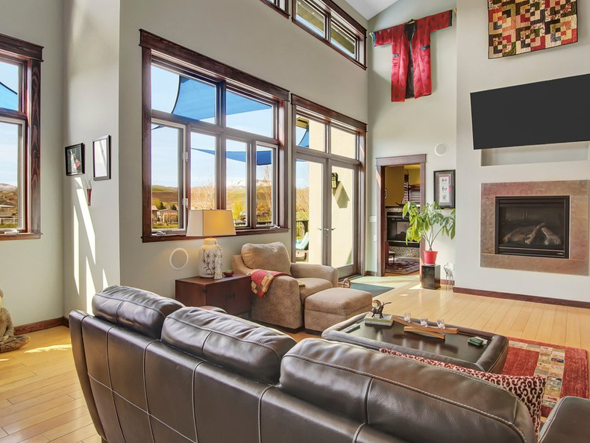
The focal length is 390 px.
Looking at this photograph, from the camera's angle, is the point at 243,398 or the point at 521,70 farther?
the point at 521,70

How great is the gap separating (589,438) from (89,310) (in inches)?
165

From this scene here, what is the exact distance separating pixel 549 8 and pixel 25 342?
288 inches

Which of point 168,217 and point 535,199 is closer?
point 168,217

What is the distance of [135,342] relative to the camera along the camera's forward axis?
158 centimetres

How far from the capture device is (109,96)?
12.4 feet

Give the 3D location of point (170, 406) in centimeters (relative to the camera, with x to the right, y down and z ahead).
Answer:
(-44, 65, 142)

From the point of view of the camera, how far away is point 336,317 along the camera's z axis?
387 centimetres

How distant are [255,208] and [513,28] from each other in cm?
441

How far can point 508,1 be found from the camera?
5334 millimetres

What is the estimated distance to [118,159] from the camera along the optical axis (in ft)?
12.1

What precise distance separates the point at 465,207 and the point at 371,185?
2.18m

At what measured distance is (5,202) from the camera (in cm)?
407

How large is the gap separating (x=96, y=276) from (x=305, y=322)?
2.15 meters

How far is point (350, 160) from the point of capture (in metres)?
7.40

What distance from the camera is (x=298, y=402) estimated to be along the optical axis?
1.03 m

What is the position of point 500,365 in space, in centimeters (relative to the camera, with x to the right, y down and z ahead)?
(127, 89, 236)

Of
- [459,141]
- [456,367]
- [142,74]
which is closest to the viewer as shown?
[456,367]

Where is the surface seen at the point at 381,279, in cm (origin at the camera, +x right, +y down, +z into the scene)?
(161, 107, 714)

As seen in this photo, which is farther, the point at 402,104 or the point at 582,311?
the point at 402,104

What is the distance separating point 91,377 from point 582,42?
645cm

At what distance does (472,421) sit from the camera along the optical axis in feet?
2.53

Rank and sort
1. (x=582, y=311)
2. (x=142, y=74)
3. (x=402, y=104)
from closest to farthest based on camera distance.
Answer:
(x=142, y=74) < (x=582, y=311) < (x=402, y=104)
